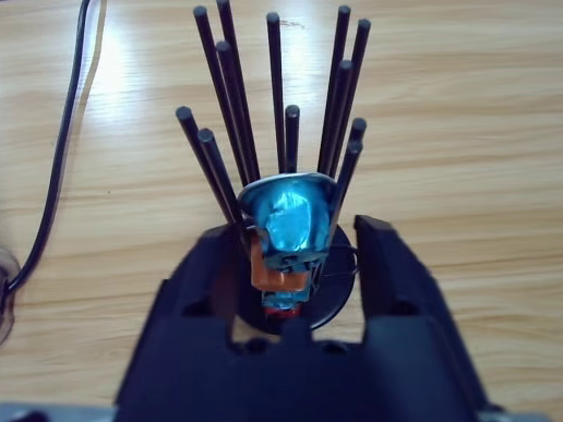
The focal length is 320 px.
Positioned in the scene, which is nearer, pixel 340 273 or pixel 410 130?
pixel 340 273

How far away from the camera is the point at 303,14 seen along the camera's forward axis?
38.8 centimetres

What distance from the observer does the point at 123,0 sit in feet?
1.317

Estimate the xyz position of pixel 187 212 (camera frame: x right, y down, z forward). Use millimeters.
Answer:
(-83, 1, 290)

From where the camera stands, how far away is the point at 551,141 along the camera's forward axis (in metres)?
0.316

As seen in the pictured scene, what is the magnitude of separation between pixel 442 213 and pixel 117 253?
0.931 feet

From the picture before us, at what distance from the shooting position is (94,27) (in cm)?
38.4

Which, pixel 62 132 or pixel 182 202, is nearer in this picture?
pixel 182 202

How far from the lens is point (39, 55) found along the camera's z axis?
0.369m

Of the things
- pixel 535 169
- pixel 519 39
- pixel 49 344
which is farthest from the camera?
pixel 519 39

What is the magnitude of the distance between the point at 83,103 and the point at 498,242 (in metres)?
0.414

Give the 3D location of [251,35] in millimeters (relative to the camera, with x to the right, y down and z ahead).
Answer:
(-32, -192, 377)

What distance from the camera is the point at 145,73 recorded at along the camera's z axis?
1.167ft

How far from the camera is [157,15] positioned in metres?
0.390

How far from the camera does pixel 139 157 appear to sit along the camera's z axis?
31.3 cm

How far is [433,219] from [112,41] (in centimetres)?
38.1

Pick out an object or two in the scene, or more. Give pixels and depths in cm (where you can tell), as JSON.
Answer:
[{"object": "orange capsule", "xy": [263, 269], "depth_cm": 11.9}, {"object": "blue capsule", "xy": [288, 221]}]

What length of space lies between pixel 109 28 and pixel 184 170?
0.207 metres
